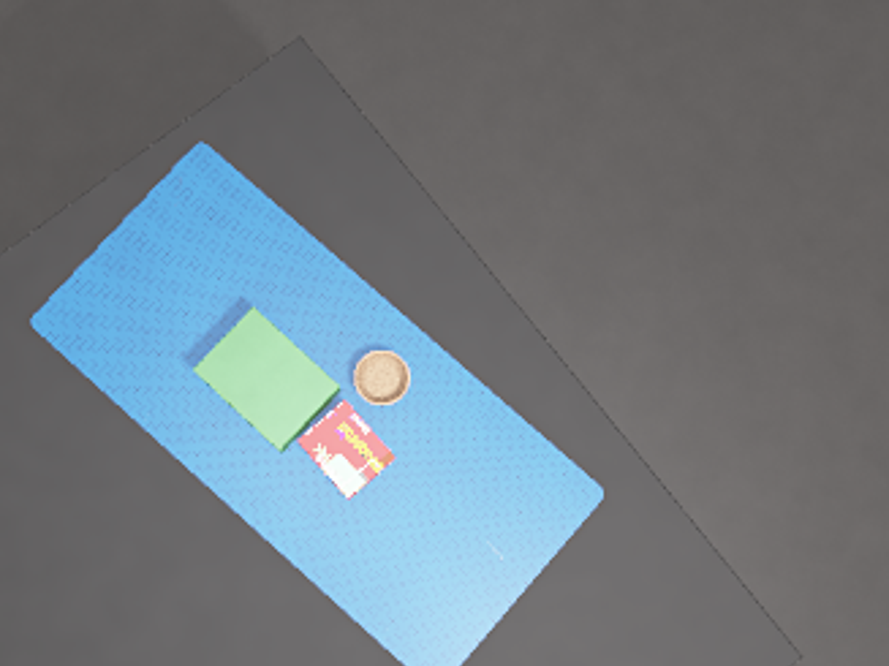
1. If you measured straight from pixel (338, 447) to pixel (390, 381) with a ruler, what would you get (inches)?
approx. 3.5 inches
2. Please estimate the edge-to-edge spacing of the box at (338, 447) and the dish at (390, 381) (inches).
approx. 0.6 inches
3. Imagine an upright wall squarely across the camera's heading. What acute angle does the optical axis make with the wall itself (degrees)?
approx. 11°
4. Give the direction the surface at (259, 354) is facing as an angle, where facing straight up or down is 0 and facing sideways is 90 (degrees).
approx. 0°
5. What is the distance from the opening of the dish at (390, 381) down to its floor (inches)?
approx. 0.7 inches
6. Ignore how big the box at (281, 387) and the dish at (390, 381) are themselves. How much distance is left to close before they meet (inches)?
approx. 0.6 inches
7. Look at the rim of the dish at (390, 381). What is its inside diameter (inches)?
approx. 2.0 inches
